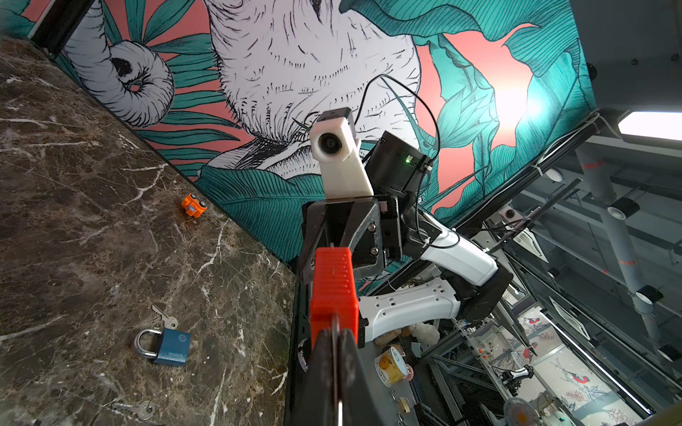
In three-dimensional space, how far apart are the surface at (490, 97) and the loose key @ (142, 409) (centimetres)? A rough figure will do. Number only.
86
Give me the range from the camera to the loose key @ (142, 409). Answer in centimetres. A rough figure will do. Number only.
25
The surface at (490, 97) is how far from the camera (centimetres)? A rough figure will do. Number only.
63
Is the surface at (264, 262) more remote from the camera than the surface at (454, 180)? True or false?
false
